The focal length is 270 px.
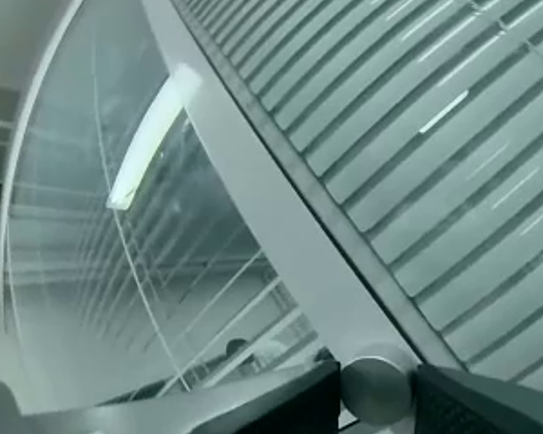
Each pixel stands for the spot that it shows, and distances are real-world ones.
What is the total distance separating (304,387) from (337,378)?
0.072ft

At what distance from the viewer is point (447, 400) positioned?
5.6 cm

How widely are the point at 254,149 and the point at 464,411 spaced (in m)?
0.155

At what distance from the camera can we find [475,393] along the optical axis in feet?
0.163

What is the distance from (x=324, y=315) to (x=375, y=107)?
121mm

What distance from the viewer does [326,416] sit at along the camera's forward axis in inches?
3.50

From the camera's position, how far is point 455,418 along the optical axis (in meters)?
0.052

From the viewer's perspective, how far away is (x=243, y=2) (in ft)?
0.768

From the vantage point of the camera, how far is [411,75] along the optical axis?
138 millimetres

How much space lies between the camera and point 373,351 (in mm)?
95

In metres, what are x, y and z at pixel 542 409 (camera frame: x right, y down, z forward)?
(0.057, 0.045, 0.032)

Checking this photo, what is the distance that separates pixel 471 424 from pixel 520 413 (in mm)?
14

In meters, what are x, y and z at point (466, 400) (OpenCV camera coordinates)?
(0.046, 0.049, 0.049)

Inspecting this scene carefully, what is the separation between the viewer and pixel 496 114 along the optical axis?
10.7cm

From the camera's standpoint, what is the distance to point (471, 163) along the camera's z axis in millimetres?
114

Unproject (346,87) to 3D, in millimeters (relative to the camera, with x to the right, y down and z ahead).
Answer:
(42, -83, 161)
